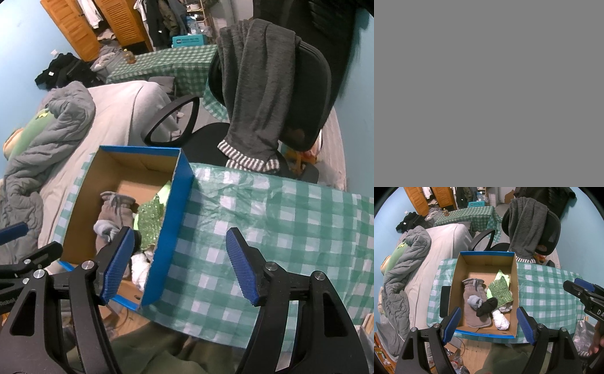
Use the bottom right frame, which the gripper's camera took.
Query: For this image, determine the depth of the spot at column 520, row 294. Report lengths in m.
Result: 0.378 metres.
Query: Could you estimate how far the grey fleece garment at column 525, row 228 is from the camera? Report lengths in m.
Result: 0.512 metres.
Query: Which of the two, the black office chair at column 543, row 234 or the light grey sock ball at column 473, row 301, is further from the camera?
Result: The black office chair.
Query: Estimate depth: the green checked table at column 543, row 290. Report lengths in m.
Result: 0.374 metres.
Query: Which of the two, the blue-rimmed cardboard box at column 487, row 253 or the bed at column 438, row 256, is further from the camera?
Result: The bed.
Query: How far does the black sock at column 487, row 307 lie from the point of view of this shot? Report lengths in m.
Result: 0.310 metres.
